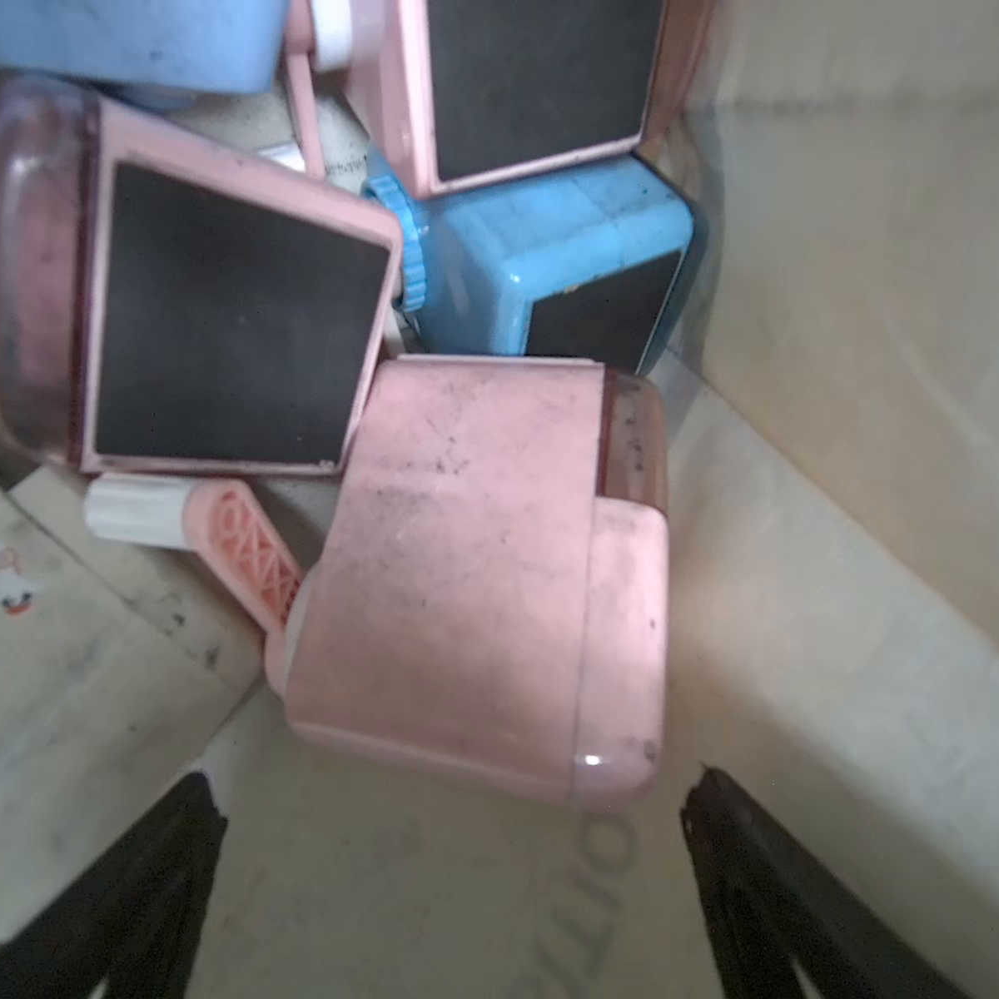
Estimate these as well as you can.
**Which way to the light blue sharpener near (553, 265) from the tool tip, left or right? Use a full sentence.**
Relative to my fingers, the light blue sharpener near (553, 265) is on my right.

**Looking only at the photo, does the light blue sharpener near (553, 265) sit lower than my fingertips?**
No.

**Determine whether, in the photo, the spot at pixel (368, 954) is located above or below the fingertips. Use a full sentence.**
The spot at pixel (368, 954) appears below the fingertips in the photo.

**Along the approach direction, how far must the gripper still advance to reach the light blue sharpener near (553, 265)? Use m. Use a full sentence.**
The axial distance from the jaws to the light blue sharpener near (553, 265) is 0.072m.

